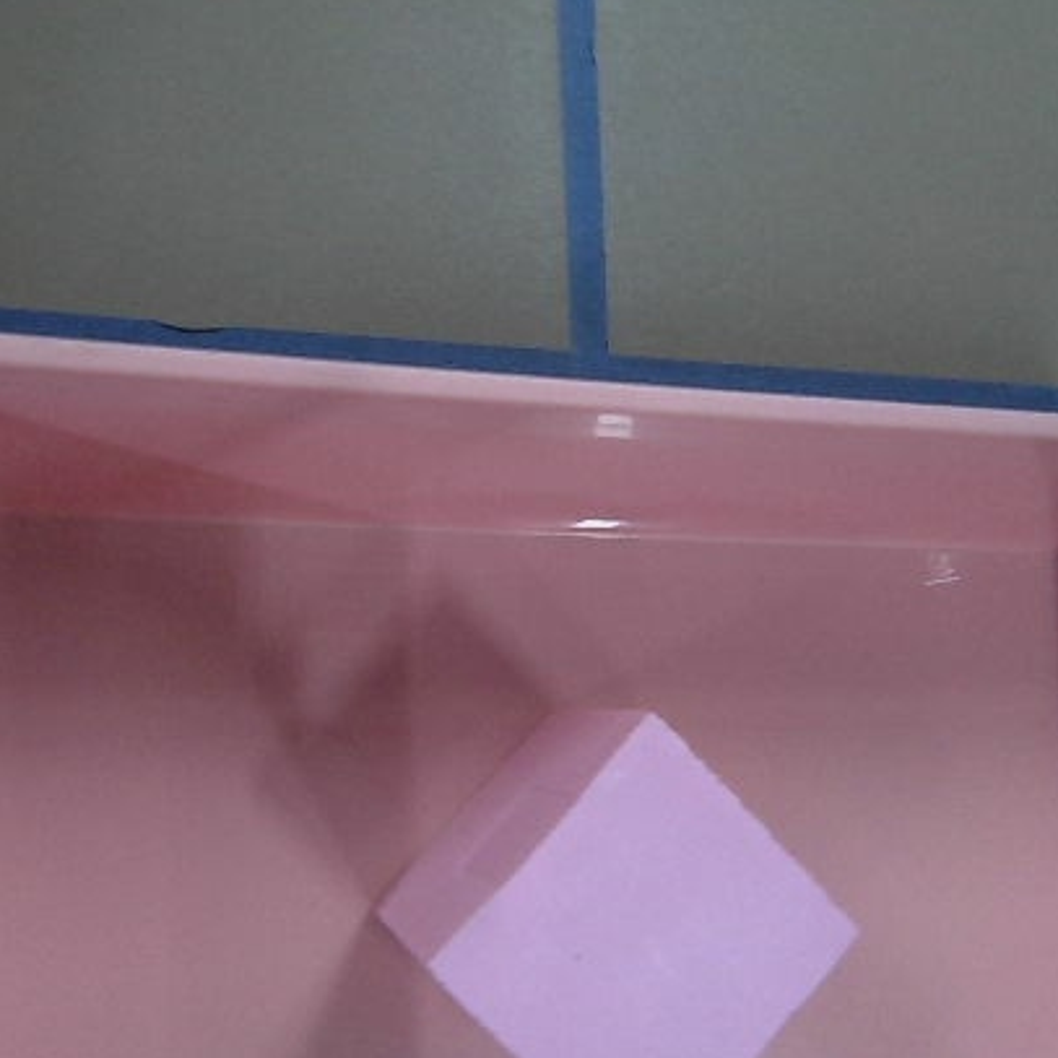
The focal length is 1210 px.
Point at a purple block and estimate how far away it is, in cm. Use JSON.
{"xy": [606, 908], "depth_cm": 22.7}
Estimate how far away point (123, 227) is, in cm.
27.3
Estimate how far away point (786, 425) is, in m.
0.203
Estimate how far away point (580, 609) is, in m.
0.292
